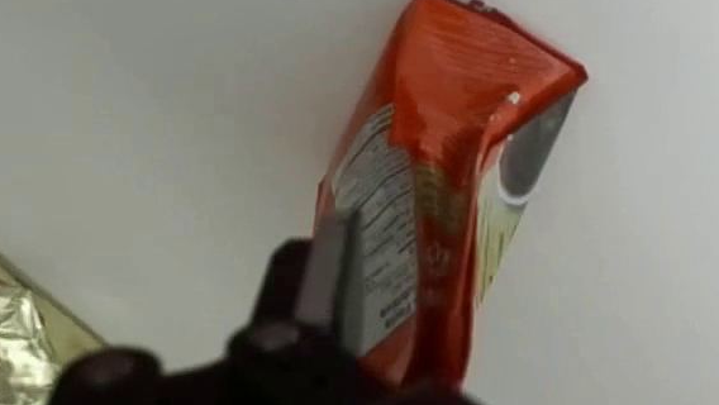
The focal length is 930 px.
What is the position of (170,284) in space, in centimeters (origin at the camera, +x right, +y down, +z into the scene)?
(-8.9, 3.8, 45.6)

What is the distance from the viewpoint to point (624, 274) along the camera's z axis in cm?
38.5

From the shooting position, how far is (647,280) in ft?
1.26

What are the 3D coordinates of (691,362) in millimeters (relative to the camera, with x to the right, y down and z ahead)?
(147, 71, 403)

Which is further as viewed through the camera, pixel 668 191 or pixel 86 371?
pixel 668 191

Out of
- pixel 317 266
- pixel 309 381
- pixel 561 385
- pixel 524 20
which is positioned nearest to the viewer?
pixel 309 381

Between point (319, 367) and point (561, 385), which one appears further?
point (561, 385)

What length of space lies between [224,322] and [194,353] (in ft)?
0.10

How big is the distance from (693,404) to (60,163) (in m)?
0.31

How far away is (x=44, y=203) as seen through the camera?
0.44 meters

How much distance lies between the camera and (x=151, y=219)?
17.12 inches

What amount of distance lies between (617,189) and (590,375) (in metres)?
0.10

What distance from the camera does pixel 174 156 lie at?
0.41 meters

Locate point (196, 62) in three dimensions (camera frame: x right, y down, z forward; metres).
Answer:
(-0.065, -0.057, 0.378)

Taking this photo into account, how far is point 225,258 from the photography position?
1.438ft

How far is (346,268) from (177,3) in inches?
9.88

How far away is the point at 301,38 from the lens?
0.36 meters

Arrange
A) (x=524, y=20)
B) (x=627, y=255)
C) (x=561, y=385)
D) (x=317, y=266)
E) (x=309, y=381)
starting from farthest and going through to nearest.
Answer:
(x=561, y=385) → (x=627, y=255) → (x=524, y=20) → (x=317, y=266) → (x=309, y=381)

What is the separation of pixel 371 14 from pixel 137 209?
15.6 cm

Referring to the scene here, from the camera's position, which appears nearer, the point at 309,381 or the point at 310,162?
the point at 309,381

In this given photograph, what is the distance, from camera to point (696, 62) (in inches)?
12.61

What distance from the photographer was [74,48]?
0.39 metres

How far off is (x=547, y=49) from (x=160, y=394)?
9.65 inches
